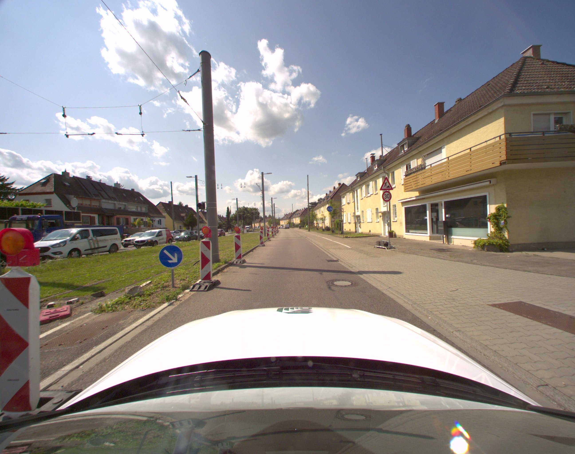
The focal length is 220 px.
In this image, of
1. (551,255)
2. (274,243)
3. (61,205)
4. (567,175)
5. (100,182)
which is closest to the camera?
(551,255)

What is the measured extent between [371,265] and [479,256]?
455 centimetres

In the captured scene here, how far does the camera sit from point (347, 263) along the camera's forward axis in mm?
8213

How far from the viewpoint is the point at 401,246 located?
12315 mm

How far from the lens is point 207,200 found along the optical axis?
8.75 meters

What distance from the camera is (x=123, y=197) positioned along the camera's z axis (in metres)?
44.5

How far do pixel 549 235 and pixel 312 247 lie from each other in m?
11.1

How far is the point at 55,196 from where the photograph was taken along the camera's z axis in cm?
3043

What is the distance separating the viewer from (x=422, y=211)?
14738mm

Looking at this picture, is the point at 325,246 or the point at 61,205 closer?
the point at 325,246

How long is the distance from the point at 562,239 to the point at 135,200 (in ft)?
199

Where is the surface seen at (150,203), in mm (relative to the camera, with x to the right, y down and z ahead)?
(-34685, -5494, 52890)

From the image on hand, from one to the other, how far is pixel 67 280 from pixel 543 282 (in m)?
13.5

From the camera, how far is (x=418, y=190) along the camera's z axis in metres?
14.6

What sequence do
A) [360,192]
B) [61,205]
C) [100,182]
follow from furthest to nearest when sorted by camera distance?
[100,182] → [61,205] → [360,192]

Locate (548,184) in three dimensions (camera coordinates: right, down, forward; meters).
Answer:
(10.94, -1.75, 9.17)

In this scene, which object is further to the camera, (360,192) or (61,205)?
(61,205)

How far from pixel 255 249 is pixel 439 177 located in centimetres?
1159

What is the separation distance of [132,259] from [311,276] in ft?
37.8

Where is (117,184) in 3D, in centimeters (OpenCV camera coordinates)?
(-3648, -858, 4495)

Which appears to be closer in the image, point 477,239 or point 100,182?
point 477,239

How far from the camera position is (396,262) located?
793 centimetres

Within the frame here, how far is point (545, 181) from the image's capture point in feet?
30.0
